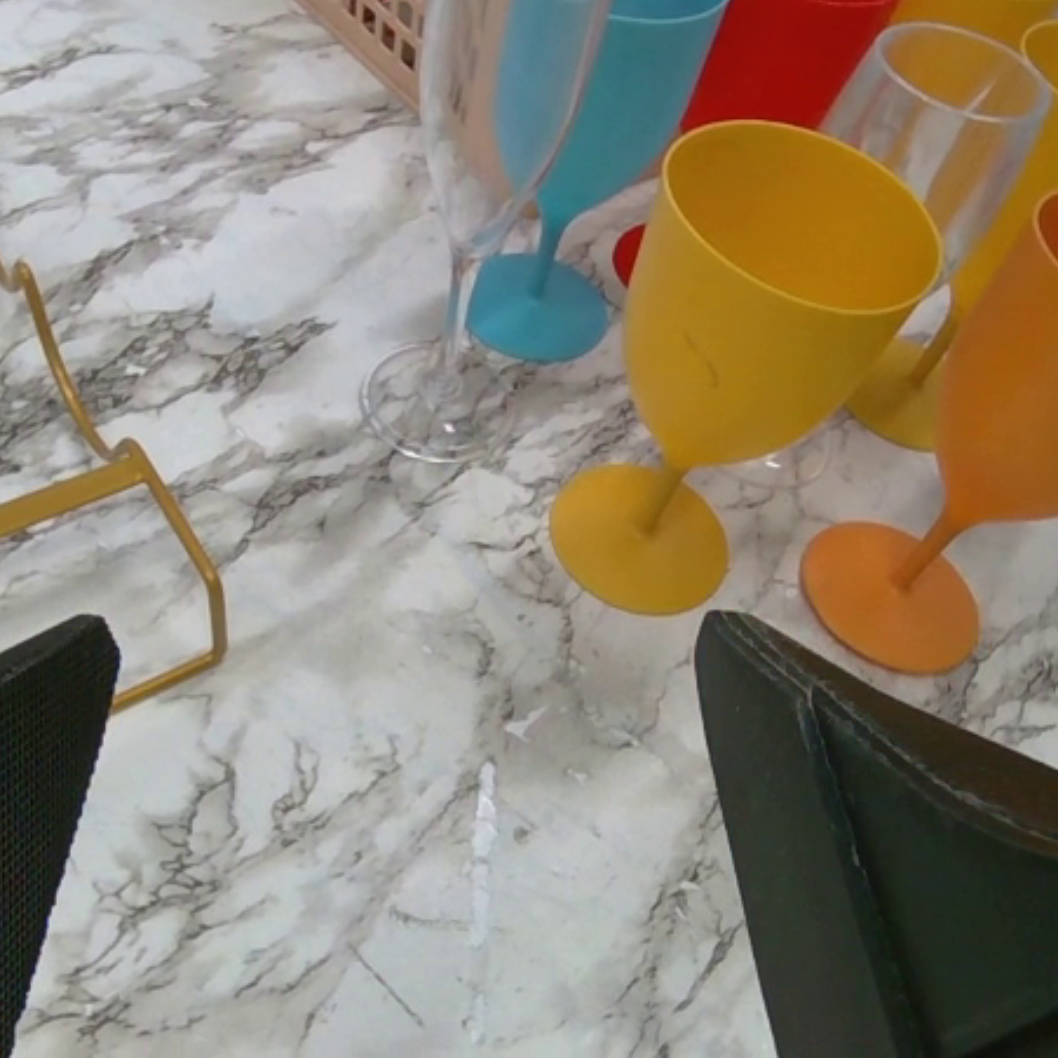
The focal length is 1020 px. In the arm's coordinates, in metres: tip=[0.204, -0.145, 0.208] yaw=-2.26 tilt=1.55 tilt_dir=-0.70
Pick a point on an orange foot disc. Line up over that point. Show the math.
Orange foot disc: pixel (909, 629)
Where the gripper would land: (339, 981)
Offset right in the image ≈ 0.220 m
Offset up in the image ≈ 0.135 m
Image right, in the arm's axes = (cos(yaw), sin(yaw)) = (cos(-2.26), sin(-2.26)) = (-0.636, -0.772)
Image up, in the arm's axes = (-sin(yaw), cos(yaw)) = (0.772, -0.636)
Move = offset right × image right + offset up × image up = 0.220 × (-0.636, -0.772) + 0.135 × (0.772, -0.636) = (-0.036, -0.256) m
New position = tip + move = (0.204, -0.145) + (-0.036, -0.256) = (0.168, -0.401) m
Length of the move = √((-0.036)² + (-0.256)²) = 0.259 m
Lined up to begin with (within 0.02 m)? 0.259 ≥ 0.02, so no
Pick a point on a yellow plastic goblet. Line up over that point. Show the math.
Yellow plastic goblet: pixel (770, 371)
Where the gripper would land: (339, 981)
Offset right in the image ≈ 0.107 m
Offset up in the image ≈ 0.128 m
Image right, in the arm's axes = (cos(yaw), sin(yaw)) = (cos(-2.26), sin(-2.26)) = (-0.636, -0.772)
Image up, in the arm's axes = (-sin(yaw), cos(yaw)) = (0.772, -0.636)
Move = offset right × image right + offset up × image up = 0.107 × (-0.636, -0.772) + 0.128 × (0.772, -0.636) = (0.031, -0.164) m
New position = tip + move = (0.204, -0.145) + (0.031, -0.164) = (0.235, -0.309) m
Length of the move = √(0.031² + (-0.164)²) = 0.167 m
Lined up to begin with (within 0.02 m)? 0.167 ≥ 0.02, so no
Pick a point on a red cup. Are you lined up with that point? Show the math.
Red cup: pixel (812, 43)
Where the gripper would land: (339, 981)
Offset right in the image ≈ 0.157 m
Offset up in the image ≈ 0.300 m
Image right, in the arm's axes = (cos(yaw), sin(yaw)) = (cos(-2.26), sin(-2.26)) = (-0.636, -0.772)
Image up, in the arm's axes = (-sin(yaw), cos(yaw)) = (0.772, -0.636)
Move = offset right × image right + offset up × image up = 0.157 × (-0.636, -0.772) + 0.300 × (0.772, -0.636) = (0.132, -0.312) m
New position = tip + move = (0.204, -0.145) + (0.132, -0.312) = (0.336, -0.457) m
Length of the move = √(0.132² + (-0.312)²) = 0.339 m
Lined up (within 0.02 m)? 0.339 ≥ 0.02, so no
